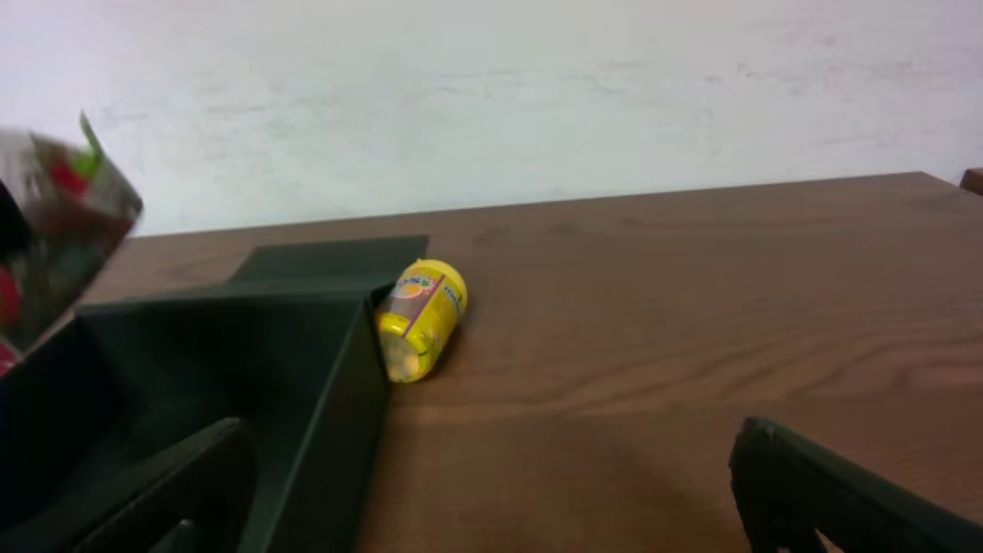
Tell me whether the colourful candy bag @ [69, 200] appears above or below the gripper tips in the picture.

above

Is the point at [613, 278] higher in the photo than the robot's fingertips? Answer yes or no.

yes

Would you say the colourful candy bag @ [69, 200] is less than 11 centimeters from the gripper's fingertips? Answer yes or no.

no

